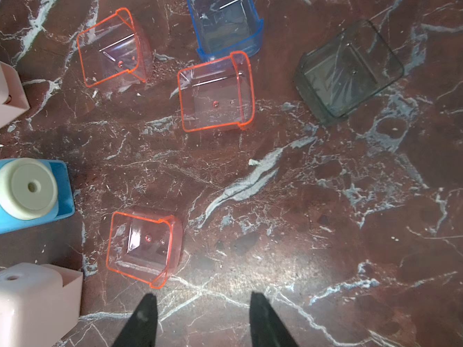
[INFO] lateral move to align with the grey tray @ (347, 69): 5 in right
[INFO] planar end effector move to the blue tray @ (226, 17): 1 in right / 4 in up
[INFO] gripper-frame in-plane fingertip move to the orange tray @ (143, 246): 2 in left / 3 in down
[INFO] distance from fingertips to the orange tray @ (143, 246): 6 in
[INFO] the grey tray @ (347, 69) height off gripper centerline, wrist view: 3 in up
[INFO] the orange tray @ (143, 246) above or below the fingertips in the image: above
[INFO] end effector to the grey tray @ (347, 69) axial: 6 in
